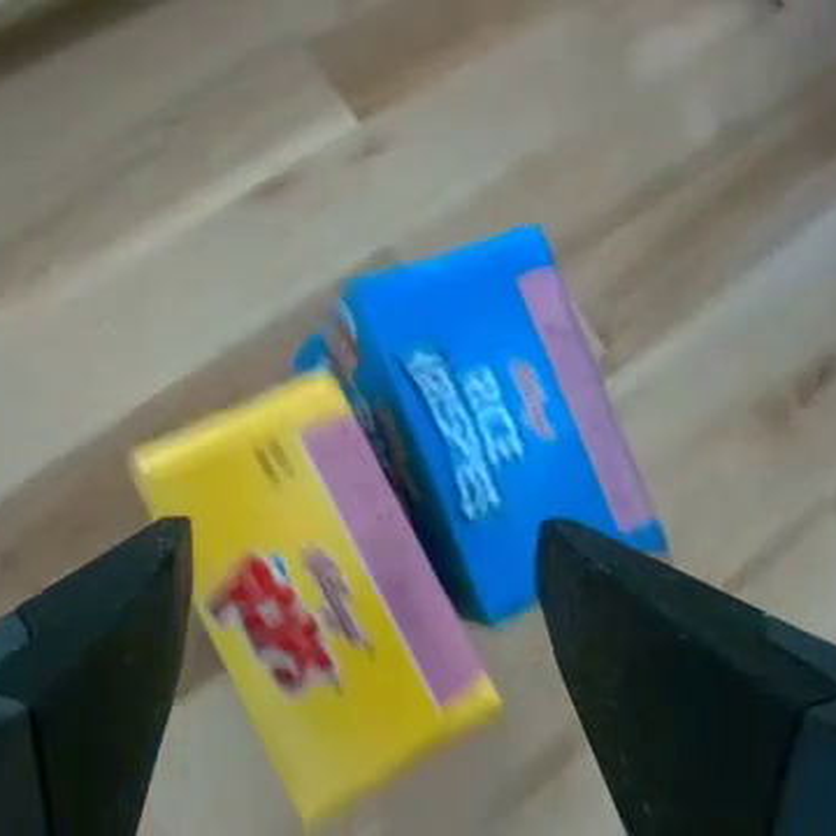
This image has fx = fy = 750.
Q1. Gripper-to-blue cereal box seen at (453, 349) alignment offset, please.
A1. 18 millimeters right; 19 millimeters up

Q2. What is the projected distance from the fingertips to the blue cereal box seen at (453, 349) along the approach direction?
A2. 46 millimeters

